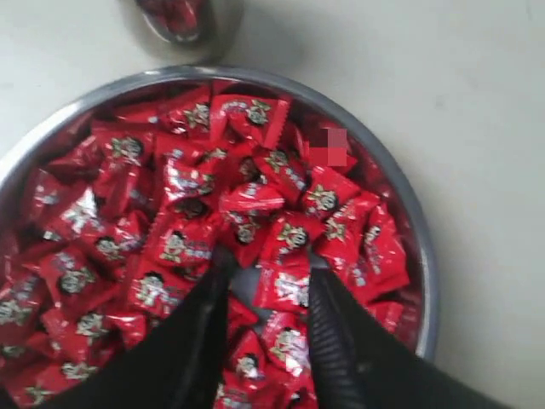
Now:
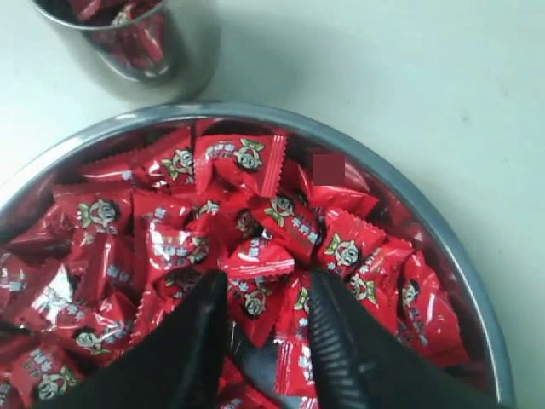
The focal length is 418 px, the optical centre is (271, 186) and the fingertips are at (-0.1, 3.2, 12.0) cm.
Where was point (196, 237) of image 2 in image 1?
[206, 174]
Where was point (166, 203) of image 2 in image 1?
[183, 146]
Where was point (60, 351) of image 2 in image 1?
[82, 255]
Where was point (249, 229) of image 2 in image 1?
[249, 174]
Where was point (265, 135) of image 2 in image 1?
[272, 99]
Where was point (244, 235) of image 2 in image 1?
[245, 178]
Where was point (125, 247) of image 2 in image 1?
[146, 177]
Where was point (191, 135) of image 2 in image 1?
[210, 92]
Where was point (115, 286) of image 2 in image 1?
[135, 206]
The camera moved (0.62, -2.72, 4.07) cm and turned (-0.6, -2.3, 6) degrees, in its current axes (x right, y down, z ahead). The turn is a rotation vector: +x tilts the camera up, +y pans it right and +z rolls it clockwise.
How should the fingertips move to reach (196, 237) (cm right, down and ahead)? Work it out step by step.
Same point in image 1: (206, 174)
Lens distortion: small
Without the rotation = (206, 174) rotated by (0.6, 2.3, -6) degrees = (222, 176)
Parallax in y = 176 - 237 = -61 px
Pixels from centre = 176 - 186 = -10 px
Depth = (focal length · move down - pixels from centre · move ahead) / parallax = (418 · (-2.72) - (-10) · 4.07) / (-61) = (-1136.96 - (-40.7)) / (-61) = -1096.26 / (-61) = 18.0 cm
Right of the camera = (x - centre x) · depth / focal length = (196 - 271) · 18.0 / 418 = -3.2 cm
Down from the camera = (y - centre y) · depth / focal length = (237 - 186) · 18.0 / 418 = 2.2 cm
From the fingertips = (right, down, depth) - fingertips = (-3.2, 2.2, 18.0) - (-0.1, 3.2, 12.0) = (-3.1, -1.0, 6.0) cm
Between the fingers? no
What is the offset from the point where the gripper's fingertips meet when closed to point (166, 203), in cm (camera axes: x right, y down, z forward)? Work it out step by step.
Same point in image 1: (183, 146)
Lens distortion: small
Without the rotation = (183, 146) rotated by (0.6, 2.3, -6) degrees = (196, 150)
Parallax in y = 150 - 203 = -53 px
Pixels from centre = 150 - 186 = -36 px
Depth = (focal length · move down - pixels from centre · move ahead) / parallax = (418 · (-2.72) - (-36) · 4.07) / (-53) = (-1136.96 - (-146.52)) / (-53) = -990.44 / (-53) = 18.7 cm
Right of the camera = (x - centre x) · depth / focal length = (166 - 271) · 18.7 / 418 = -4.7 cm
Down from the camera = (y - centre y) · depth / focal length = (203 - 186) · 18.7 / 418 = 0.8 cm
From the fingertips = (right, down, depth) - fingertips = (-4.7, 0.8, 18.7) - (-0.1, 3.2, 12.0) = (-4.6, -2.4, 6.7) cm
Between the fingers? no
